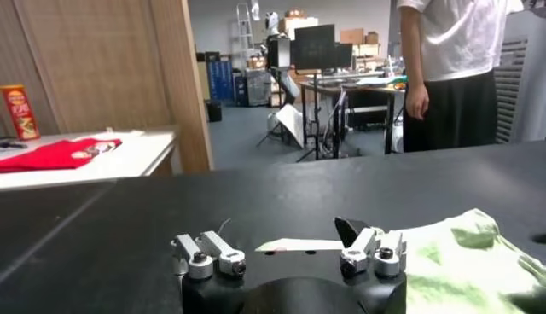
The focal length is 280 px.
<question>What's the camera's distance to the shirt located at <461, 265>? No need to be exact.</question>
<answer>Roughly 254 millimeters.</answer>
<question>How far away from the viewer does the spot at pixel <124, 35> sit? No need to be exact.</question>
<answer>Roughly 1239 millimeters.</answer>
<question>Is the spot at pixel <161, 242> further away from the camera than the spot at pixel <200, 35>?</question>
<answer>Nope.</answer>
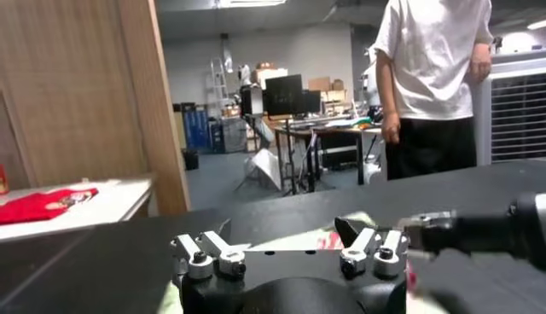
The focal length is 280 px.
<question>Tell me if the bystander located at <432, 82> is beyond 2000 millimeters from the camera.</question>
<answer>Nope.</answer>
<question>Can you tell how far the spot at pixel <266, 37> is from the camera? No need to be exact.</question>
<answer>Roughly 7418 millimeters.</answer>
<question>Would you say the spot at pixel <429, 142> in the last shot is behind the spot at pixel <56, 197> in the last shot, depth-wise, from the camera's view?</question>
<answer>Yep.</answer>
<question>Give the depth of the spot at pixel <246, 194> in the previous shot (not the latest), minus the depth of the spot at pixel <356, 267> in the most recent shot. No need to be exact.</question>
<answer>368 millimeters.</answer>
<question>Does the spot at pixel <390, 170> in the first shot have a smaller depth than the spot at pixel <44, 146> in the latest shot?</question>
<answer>Yep.</answer>
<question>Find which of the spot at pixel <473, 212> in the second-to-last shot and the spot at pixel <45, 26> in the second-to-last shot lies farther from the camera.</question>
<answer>The spot at pixel <45, 26> in the second-to-last shot.</answer>
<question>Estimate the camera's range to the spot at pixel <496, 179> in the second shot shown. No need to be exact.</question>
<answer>Roughly 668 millimeters.</answer>
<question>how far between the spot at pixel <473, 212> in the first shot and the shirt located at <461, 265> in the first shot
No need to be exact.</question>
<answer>Roughly 74 millimeters.</answer>
